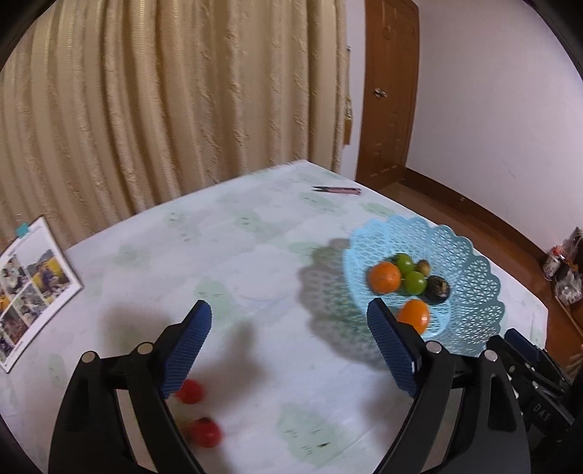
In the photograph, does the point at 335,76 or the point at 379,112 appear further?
the point at 379,112

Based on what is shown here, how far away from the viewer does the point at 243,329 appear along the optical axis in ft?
0.741

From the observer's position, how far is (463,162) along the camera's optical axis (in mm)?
1671

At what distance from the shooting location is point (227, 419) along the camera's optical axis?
0.149m

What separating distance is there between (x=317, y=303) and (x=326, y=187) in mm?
291

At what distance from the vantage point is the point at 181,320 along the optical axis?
231 mm

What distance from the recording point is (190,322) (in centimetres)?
8.8

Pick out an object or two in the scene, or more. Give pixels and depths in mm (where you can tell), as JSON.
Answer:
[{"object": "pink clipper", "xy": [337, 190], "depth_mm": 462}, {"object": "photo magazine", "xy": [33, 284]}, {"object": "light-blue lattice basket", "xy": [474, 292], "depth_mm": 214}]

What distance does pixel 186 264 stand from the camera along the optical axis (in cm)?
30.0

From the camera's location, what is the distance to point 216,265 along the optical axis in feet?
0.984

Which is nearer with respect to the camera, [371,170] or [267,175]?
[267,175]

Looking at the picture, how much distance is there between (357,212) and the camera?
40.1cm

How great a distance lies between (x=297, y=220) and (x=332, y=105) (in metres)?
0.848

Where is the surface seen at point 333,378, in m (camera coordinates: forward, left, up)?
(0.182, -0.043, -0.131)

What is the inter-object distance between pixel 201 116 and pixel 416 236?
81.1 cm

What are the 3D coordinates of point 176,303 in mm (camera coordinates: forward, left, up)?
(249, 141, -78)

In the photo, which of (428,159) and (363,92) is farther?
(428,159)

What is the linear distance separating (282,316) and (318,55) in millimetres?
1052
